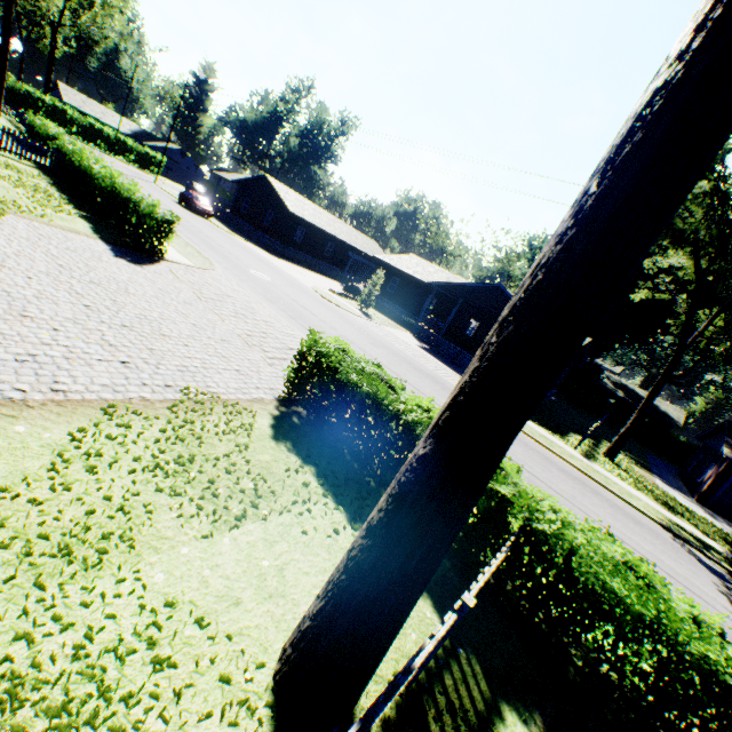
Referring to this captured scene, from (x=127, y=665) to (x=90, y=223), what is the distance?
1673 cm

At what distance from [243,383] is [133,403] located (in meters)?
2.65

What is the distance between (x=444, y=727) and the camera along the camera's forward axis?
3.76 meters

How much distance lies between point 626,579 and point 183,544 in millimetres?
5805

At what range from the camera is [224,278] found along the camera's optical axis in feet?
55.3

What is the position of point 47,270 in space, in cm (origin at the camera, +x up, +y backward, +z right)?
(232, -891, -775)

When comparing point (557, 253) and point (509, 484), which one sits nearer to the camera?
point (557, 253)

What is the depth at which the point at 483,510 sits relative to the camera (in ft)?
19.3

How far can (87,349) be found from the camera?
22.1 ft

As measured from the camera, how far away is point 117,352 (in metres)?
7.12

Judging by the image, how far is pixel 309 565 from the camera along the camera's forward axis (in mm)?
4777

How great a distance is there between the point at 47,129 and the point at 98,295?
2393cm

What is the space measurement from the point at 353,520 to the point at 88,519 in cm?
358

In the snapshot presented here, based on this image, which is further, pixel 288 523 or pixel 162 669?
pixel 288 523

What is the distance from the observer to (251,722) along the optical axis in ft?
10.1

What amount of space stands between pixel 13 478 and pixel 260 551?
2.80 metres

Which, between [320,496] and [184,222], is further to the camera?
[184,222]

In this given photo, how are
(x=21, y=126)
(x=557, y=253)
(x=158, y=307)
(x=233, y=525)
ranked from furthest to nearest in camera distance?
(x=21, y=126), (x=158, y=307), (x=233, y=525), (x=557, y=253)

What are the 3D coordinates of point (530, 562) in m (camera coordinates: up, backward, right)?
(-2.88, -5.38, 2.41)

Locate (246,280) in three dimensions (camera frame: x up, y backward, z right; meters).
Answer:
(4.38, -18.83, -6.15)

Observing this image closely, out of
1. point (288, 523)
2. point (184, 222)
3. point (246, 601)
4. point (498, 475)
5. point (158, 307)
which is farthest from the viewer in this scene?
point (184, 222)

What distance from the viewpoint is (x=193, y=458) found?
5.50m

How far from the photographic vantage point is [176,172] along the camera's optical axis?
2621 inches
